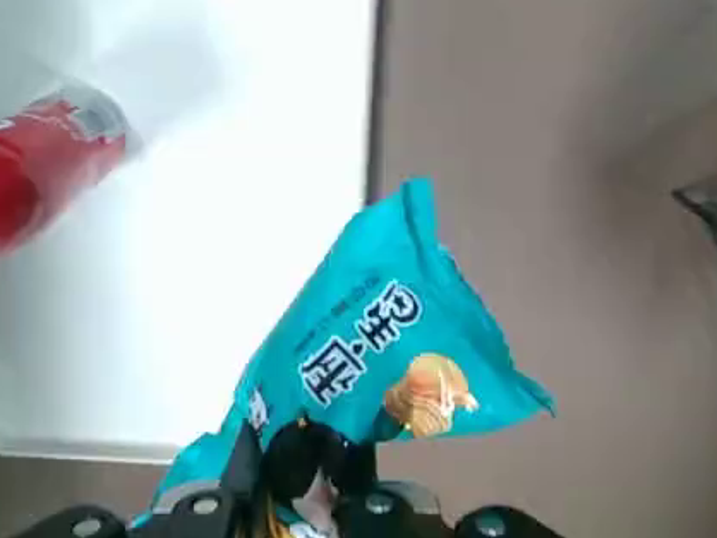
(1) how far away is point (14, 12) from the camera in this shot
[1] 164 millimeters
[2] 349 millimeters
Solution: 2
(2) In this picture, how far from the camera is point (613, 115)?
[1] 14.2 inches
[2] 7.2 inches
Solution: 1
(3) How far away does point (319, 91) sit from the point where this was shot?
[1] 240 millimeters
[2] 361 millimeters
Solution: 2
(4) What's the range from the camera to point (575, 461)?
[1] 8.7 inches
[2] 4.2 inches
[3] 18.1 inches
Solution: 3
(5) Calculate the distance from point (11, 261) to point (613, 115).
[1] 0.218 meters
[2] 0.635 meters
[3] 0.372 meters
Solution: 3
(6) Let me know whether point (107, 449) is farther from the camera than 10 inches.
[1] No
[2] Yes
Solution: 2
